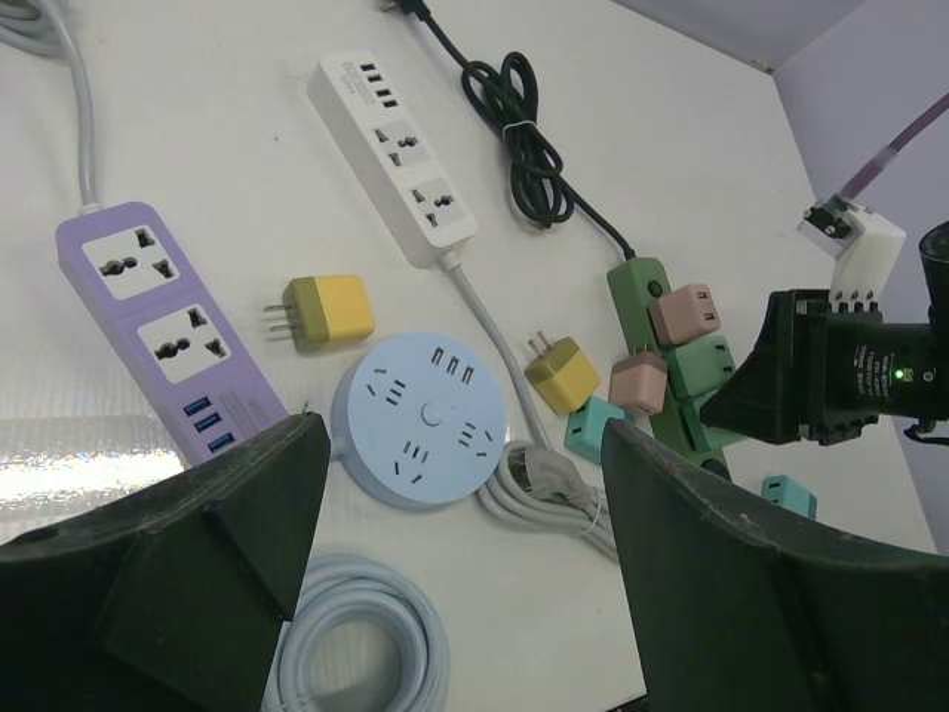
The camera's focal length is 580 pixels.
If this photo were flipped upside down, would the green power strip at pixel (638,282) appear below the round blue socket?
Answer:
Yes.
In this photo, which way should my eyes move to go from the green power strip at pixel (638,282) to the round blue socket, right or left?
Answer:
Left.
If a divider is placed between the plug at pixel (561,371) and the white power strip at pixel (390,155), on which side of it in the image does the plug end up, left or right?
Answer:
Right.
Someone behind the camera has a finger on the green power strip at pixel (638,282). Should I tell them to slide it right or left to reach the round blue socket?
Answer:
Left.
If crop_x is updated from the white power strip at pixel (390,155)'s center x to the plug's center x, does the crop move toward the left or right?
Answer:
Right.
